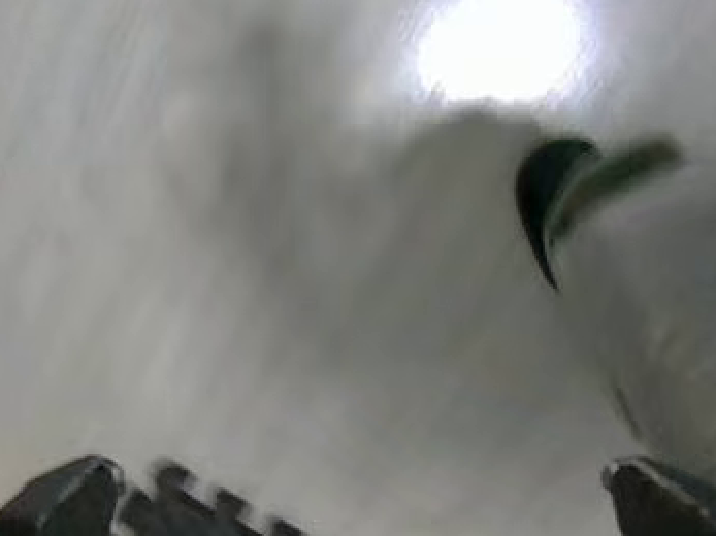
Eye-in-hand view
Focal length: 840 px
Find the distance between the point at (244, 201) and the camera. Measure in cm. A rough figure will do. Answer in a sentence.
Along the camera's viewing axis, the point at (244, 201) is 62 cm out.
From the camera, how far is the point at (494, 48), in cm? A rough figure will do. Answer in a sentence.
The point at (494, 48) has a depth from the camera of 57 cm.
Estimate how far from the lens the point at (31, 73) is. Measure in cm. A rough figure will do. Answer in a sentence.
From the lens, the point at (31, 73) is about 57 cm away.
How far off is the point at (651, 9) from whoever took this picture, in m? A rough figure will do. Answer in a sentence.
The point at (651, 9) sits 0.55 m from the camera.
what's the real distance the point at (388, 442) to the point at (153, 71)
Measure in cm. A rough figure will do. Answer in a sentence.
The real-world distance between the point at (388, 442) and the point at (153, 71) is approximately 33 cm.
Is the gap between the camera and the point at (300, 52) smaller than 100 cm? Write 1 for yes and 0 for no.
1
